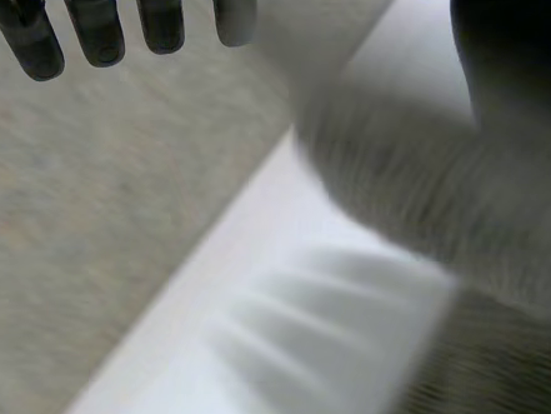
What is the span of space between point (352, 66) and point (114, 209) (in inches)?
12.39

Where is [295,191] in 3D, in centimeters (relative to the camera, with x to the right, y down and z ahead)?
(1.7, -1.3, 43.7)

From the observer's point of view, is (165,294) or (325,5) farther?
(325,5)

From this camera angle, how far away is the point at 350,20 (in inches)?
24.10

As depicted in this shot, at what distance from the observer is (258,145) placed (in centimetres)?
56.2

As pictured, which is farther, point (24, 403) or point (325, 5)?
point (325, 5)

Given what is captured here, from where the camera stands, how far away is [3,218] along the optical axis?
1.494 feet

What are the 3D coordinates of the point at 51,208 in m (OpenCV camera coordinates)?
(-0.221, 0.001, 0.473)

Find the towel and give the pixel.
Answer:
[499,215]

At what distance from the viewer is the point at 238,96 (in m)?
0.552

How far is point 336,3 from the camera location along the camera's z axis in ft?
1.984

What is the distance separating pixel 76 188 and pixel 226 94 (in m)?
0.191

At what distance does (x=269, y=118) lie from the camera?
1.864ft

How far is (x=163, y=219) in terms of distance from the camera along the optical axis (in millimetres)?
518

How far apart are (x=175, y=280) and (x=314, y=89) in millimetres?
278

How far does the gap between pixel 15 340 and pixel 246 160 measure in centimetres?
30.1

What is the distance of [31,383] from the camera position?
0.466 metres
